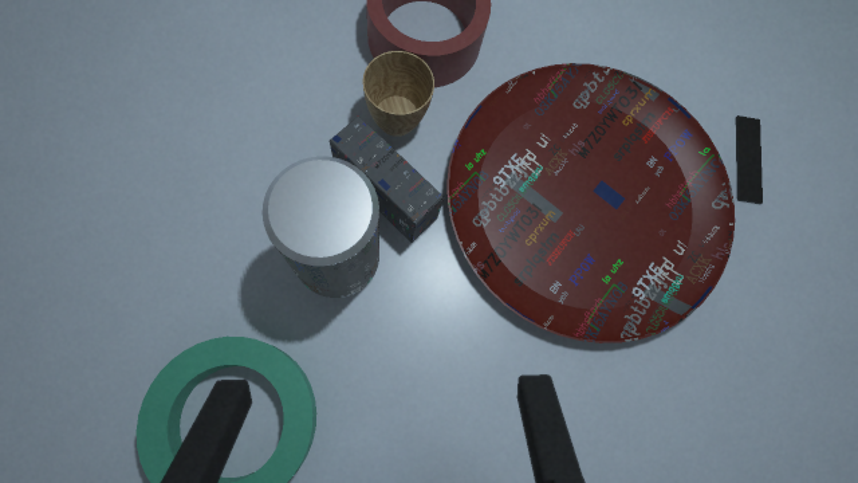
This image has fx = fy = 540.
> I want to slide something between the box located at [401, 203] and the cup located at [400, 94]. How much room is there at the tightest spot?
13 mm.
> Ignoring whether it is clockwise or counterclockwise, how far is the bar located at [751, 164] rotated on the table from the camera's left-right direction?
82°.
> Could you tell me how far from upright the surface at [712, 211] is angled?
62°.
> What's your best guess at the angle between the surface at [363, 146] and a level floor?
0°.
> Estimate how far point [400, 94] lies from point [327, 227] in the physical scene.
193 mm.
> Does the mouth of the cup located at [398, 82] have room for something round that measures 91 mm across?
Nope.
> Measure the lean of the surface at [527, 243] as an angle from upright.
90°.
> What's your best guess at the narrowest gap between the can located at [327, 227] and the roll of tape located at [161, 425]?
48 mm.
